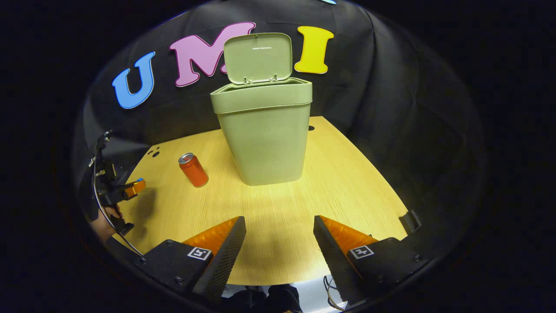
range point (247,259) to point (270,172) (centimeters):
24.8
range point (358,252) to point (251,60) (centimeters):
47.8
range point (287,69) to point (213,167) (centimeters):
44.6
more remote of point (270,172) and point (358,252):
point (270,172)
